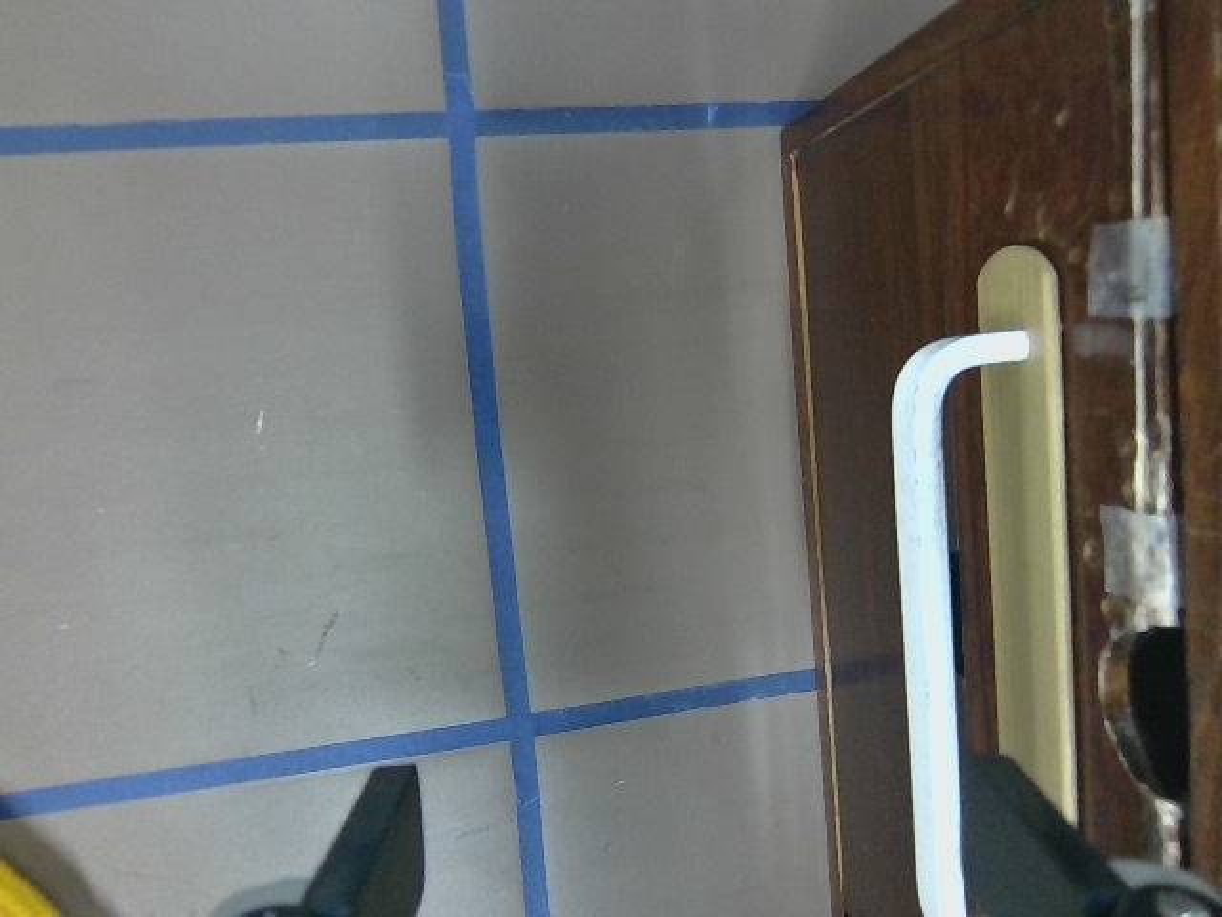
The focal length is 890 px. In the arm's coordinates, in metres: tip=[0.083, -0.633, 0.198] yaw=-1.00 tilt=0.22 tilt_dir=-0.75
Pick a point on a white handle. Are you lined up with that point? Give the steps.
White handle: pixel (923, 383)
Where the gripper would land: (543, 576)
Offset right in the image ~ 0.074 m
Offset up in the image ~ 0.073 m
Image right, in the arm's axes = (cos(yaw), sin(yaw)) = (cos(-1.00), sin(-1.00)) = (0.540, -0.841)
Image up, in the arm's axes = (-sin(yaw), cos(yaw)) = (0.841, 0.540)
Move = offset right * image right + offset up * image up = 0.074 * (0.540, -0.841) + 0.073 * (0.841, 0.540) = (0.101, -0.023) m
New position = tip + move = (0.083, -0.633) + (0.101, -0.023) = (0.184, -0.656) m
Distance to move = sqrt(0.101**2 + (-0.023)**2) = 0.104 m
Lined up (within 0.02 m)? 0.104 >= 0.02, so no
